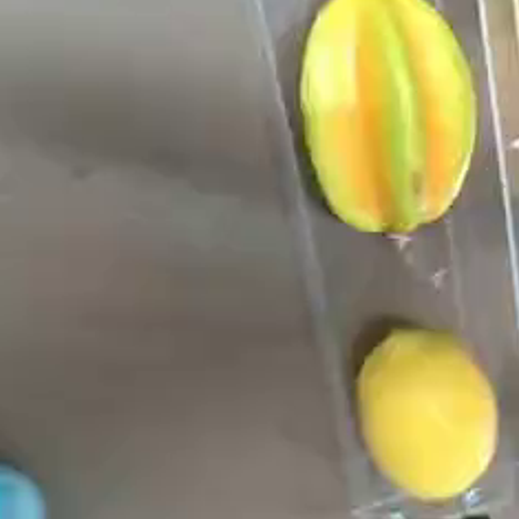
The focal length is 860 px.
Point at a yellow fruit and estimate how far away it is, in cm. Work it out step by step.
Pixel: (387, 76)
Opposite edges: (301, 103), (473, 103)
Apparent size = 473 − 301 = 172 px
Actual size ≈ 7.0 cm
Distance = focal length × actual size ÷ apparent size = 860 × 7.0 ÷ 172 = 35.0 cm
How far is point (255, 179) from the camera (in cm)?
38.9
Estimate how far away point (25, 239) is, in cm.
37.8
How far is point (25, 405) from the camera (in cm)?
40.1
